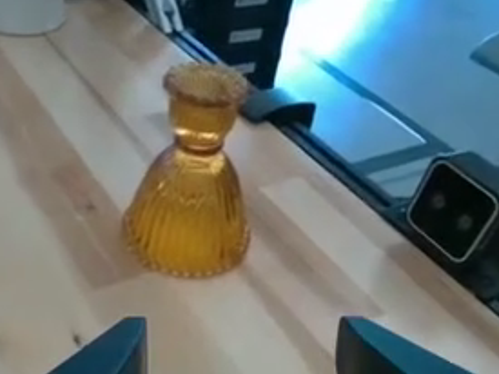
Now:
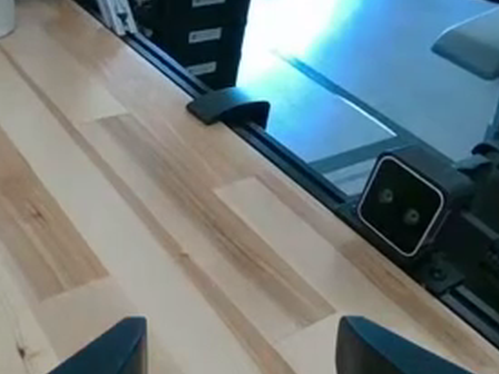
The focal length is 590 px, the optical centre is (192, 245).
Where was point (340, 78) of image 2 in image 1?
[370, 83]
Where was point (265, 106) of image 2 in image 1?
[311, 107]
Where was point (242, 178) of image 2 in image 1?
[289, 178]
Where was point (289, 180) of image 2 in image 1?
[336, 182]
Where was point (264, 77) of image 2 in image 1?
[295, 78]
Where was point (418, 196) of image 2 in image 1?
[471, 202]
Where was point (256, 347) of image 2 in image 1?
[306, 345]
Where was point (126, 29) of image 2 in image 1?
[172, 27]
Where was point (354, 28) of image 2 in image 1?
[387, 32]
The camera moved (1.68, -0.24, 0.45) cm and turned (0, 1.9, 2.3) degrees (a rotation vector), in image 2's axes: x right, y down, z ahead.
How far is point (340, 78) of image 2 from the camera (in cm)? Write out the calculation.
In image 1: (370, 83)
Lens distortion: small
Corrected for the turn = (370, 83) rotated by (0, -1.9, -2.3) degrees = (342, 78)
Parallax in x = 342 − 340 = 2 px, too small to triangulate
Depth ≈ 244.7 cm
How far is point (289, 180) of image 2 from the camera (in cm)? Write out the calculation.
In image 1: (336, 182)
Lens distortion: small
Corrected for the turn = (336, 182) rotated by (0, -1.9, -2.3) degrees = (313, 177)
Parallax in x = 313 − 289 = 24 px
Pixels from centre = 313 − 192 = 121 px
Depth = (focal length × move right − pixels from centre × move ahead) ÷ parallax = (590 × 1.68 − 121 × 0.45) ÷ 24 = (991.2 − 54.45) ÷ 24 = 936.75 ÷ 24 = 39.0 cm
